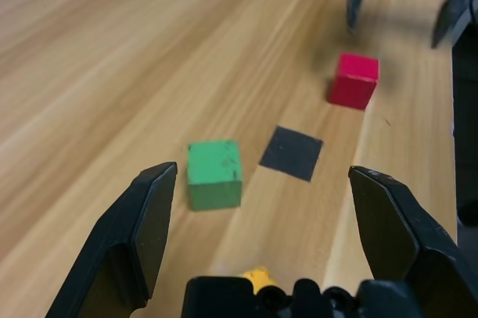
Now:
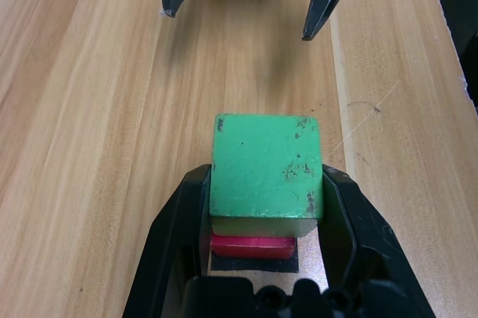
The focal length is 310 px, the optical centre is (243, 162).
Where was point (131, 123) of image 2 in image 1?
[234, 87]
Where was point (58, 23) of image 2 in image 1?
[205, 29]
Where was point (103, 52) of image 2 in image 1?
[228, 50]
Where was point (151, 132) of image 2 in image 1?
[244, 95]
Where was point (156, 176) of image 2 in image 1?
[241, 115]
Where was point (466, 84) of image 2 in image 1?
[453, 129]
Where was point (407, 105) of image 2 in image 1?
[409, 127]
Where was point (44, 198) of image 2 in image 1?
[175, 107]
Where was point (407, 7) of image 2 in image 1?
[429, 78]
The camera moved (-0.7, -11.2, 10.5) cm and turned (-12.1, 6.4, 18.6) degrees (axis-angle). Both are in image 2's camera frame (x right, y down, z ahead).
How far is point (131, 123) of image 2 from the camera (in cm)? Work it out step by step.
Same point in image 1: (234, 87)
Lens distortion: small
Corrected for the turn = (234, 87) rotated by (12.1, -6.4, -18.6) degrees = (161, 26)
Parallax in y = 26 - 123 = -97 px
Pixels from centre = 26 - 162 = -136 px
Depth = (focal length * move down - pixels from centre * move ahead) / parallax = (310 * (-11.2) - (-136) * 10.5) / (-97) = (-3472 - (-1428)) / (-97) = -2044 / (-97) = 21.1 cm
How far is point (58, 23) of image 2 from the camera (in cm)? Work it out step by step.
Same point in image 1: (205, 29)
Lens distortion: small
Corrected for the turn = (205, 29) rotated by (12.1, -6.4, -18.6) degrees = (104, -33)
Parallax in y = -33 - 23 = -56 px
Pixels from centre = -33 - 162 = -195 px
Depth = (focal length * move down - pixels from centre * move ahead) / parallax = (310 * (-11.2) - (-195) * 10.5) / (-56) = (-3472 - (-2047.5)) / (-56) = -1424.5 / (-56) = 25.4 cm
